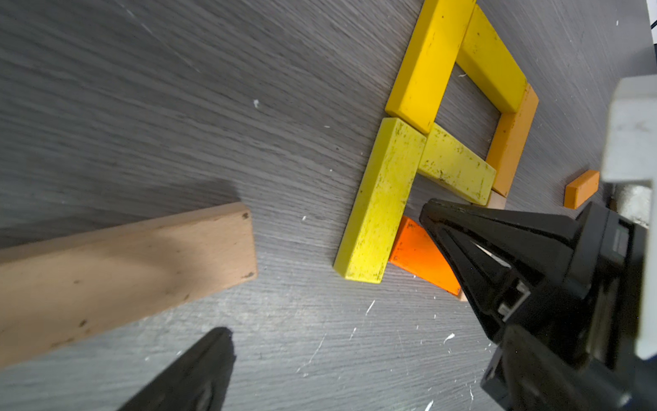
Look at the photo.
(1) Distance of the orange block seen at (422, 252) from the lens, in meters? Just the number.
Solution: 0.184
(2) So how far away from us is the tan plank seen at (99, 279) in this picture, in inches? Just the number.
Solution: 4.0
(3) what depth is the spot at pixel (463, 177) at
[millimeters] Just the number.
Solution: 191
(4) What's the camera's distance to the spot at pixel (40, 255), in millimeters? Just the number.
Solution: 94
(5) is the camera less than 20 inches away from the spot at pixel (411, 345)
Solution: Yep.
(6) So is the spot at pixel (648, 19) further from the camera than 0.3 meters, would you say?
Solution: Yep.
